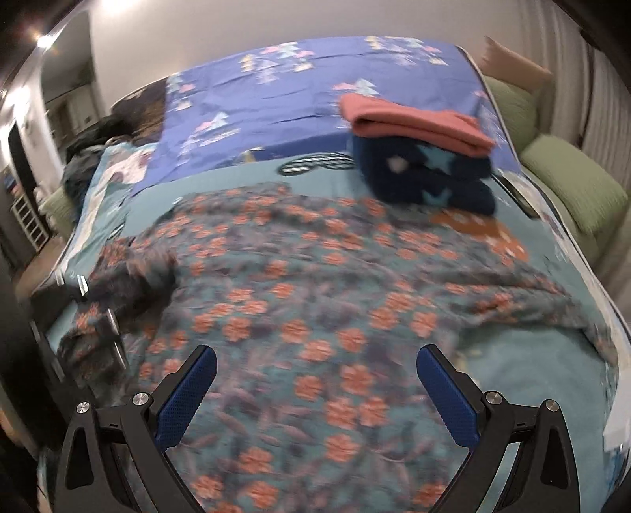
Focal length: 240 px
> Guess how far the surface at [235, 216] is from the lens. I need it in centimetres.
The camera is 29.6 cm from the surface at [235, 216].
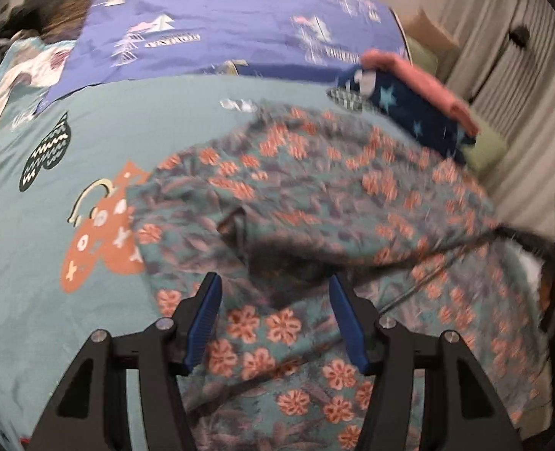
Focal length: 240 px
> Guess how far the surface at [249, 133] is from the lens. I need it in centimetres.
The camera is 22.1 cm from the surface at [249, 133].
